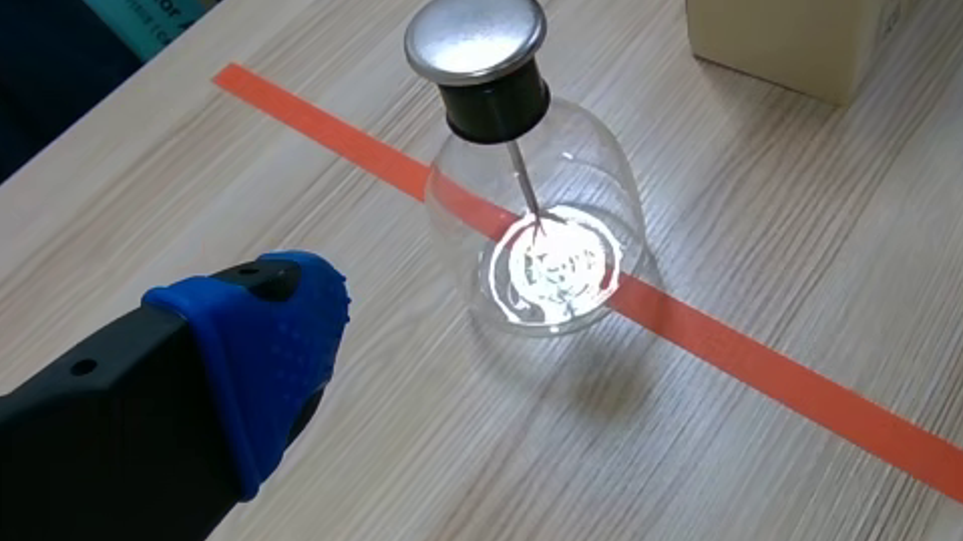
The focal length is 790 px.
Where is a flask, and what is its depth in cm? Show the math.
Position in the image: (531, 188)
Opposite edges: (427, 188), (605, 129)
Span in pixels = √((605 - 427)² + (188 - 129)²) = 188 px
True span ≈ 7.8 cm
Distance = focal length × true span / span in pixels = 790 × 7.8 / 188 = 32.8 cm
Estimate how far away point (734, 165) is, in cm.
41.0
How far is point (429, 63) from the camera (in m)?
0.261
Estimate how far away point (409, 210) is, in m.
0.432
